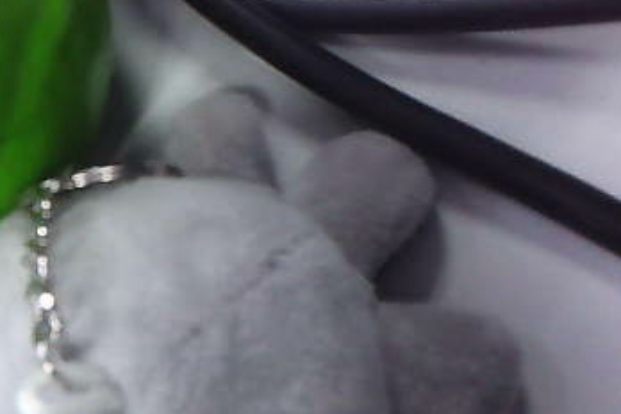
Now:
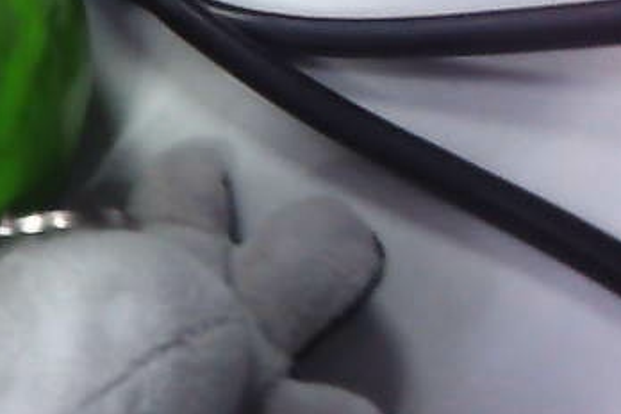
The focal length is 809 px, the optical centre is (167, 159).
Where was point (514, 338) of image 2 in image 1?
[542, 315]
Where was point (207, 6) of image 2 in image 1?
out of view
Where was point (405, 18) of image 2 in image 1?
out of view
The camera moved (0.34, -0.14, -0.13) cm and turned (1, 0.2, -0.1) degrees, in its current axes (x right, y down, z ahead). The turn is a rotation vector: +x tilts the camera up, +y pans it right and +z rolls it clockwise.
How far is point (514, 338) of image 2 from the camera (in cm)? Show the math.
Match in image 1: (542, 315)
Lens distortion: small
Corrected for the turn = (542, 315) rotated by (-1, -0.2, 0.1) degrees = (540, 330)
Shift in x = 540 - 514 = 26 px
Pixels from centre = 540 - 167 = 373 px
Depth = (focal length · move right - pixels from centre · move ahead) / shift = (809 · 0.34 - 373 · (-0.13)) / 26 = (275.06 - (-48.49)) / 26 = 323.55 / 26 = 12.4 cm
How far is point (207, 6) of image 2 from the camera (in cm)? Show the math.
Match in image 1: out of view, so can't triangulate
Depth by eye ≈ 15.0 cm
